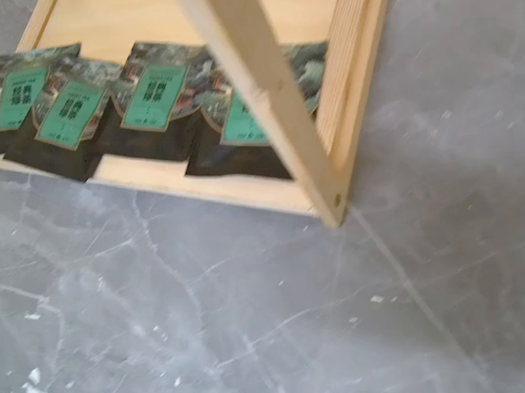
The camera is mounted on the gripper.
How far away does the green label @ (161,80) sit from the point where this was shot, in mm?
Around 275 millimeters.

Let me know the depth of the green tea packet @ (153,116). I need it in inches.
Maybe 10.5 inches.

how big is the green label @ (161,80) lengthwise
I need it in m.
Best guess, 0.048 meters.

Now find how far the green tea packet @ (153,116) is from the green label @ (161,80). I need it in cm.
Approximately 2.8 centimeters.

